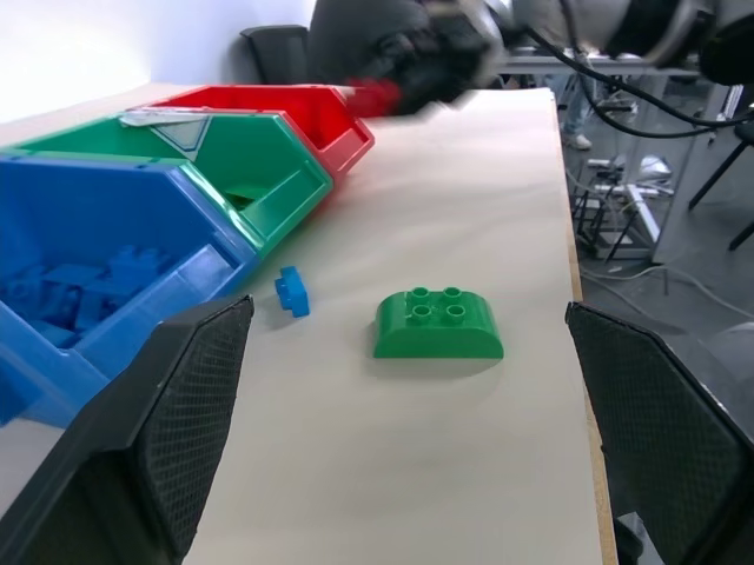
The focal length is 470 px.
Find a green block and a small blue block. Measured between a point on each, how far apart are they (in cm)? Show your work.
Green block: at (449, 324), depth ≈ 22.1 cm
Small blue block: at (291, 291), depth ≈ 25.8 cm
Gap in the image plane ≈ 8.3 cm
Depth gap = 25.8 − 22.1 = 3.7 cm
Total distance = √(gap in the image plane² + depth gap²) = √(8.3² + 3.7²) = 9.1 cm
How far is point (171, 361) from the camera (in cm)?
6.7
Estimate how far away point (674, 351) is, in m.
0.070
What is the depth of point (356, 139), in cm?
42.4
